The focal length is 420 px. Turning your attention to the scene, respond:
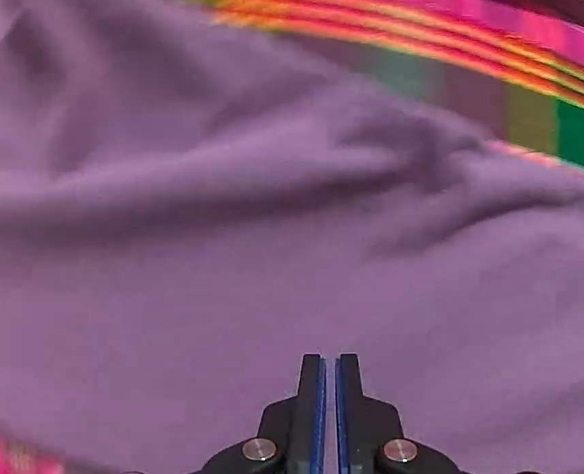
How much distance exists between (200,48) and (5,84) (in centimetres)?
9.3

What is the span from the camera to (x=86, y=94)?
0.485 feet

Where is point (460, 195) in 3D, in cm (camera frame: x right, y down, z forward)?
(6.6, -1.7, 15.6)

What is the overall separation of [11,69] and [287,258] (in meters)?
0.152

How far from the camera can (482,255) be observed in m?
0.153

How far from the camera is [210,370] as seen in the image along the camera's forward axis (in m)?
0.138

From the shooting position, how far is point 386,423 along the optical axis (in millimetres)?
84

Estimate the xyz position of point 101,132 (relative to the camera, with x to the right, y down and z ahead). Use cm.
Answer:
(-7.5, -4.1, 14.8)

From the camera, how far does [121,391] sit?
13.4cm

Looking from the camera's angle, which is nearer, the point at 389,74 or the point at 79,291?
the point at 79,291

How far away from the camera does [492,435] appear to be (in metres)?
0.140

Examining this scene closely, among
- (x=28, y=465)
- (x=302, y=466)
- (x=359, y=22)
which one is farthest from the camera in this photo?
(x=359, y=22)

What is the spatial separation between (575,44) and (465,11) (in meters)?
0.077

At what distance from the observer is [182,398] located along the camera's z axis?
136 millimetres

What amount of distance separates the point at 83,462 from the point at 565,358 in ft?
0.664

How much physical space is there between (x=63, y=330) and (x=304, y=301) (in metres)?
0.091

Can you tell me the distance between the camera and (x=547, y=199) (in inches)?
6.32

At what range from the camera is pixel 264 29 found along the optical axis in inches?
6.66

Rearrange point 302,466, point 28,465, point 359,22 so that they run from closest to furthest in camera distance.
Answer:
point 302,466, point 28,465, point 359,22

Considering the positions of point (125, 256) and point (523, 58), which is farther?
point (523, 58)

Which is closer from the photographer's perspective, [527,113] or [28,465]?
[28,465]

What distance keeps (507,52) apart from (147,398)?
22.4cm

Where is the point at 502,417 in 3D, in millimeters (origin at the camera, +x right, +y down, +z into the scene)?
(83, 73, 141)
